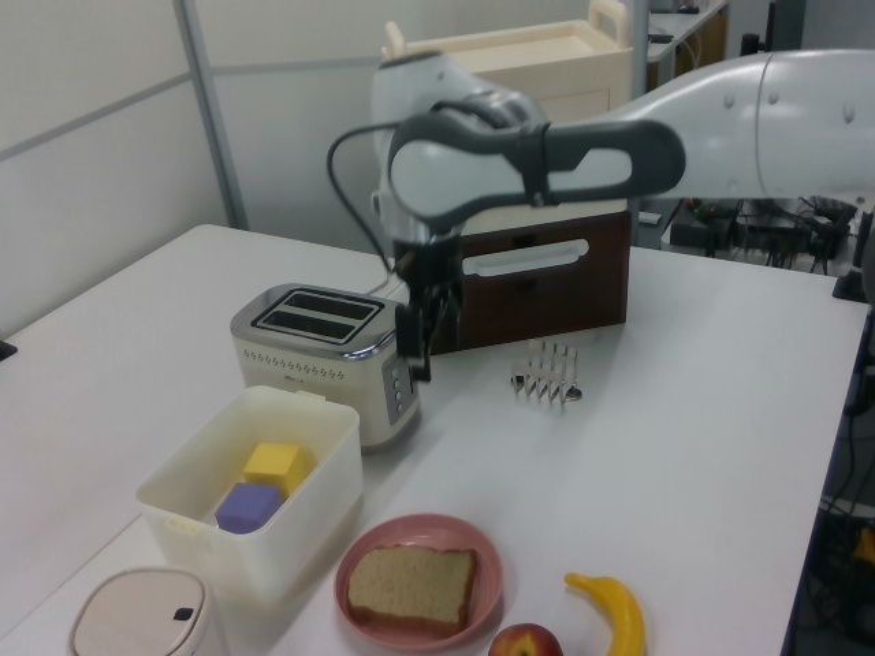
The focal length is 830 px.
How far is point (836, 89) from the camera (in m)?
0.575
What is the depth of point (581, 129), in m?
0.644
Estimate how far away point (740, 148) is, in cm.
61.4
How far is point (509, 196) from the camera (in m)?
0.684
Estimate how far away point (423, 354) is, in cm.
90.7
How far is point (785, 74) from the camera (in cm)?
59.7
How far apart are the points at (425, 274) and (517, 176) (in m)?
0.231
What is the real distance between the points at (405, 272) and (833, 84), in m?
0.453
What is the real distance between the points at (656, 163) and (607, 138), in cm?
4.1
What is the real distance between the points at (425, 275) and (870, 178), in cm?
43.4
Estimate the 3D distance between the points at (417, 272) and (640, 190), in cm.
30.3
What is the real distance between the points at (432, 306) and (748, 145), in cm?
39.5
